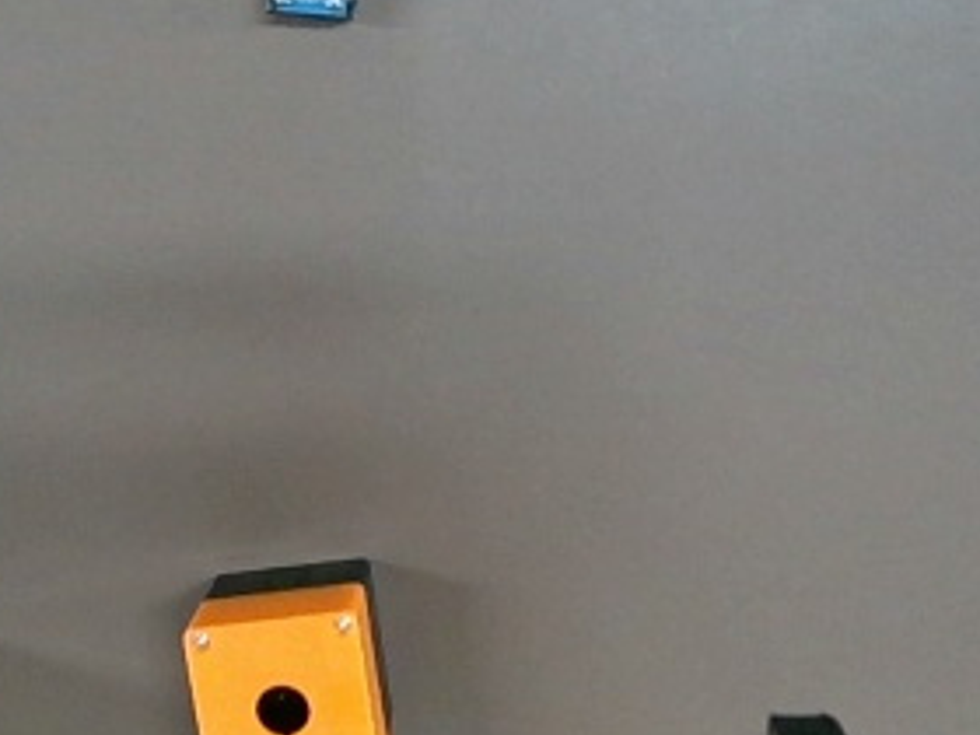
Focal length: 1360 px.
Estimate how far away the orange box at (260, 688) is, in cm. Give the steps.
Real size ≈ 7.6 cm
Edge pixels: (194, 697), (378, 672)
Size in the image = √((378 - 194)² + (697 - 672)²) = 186 px
Distance = focal length · real size / size in the image = 1360 · 7.6 / 186 = 55.6 cm
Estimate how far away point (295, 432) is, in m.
0.60
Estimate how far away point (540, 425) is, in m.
0.60
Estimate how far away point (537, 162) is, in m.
0.58
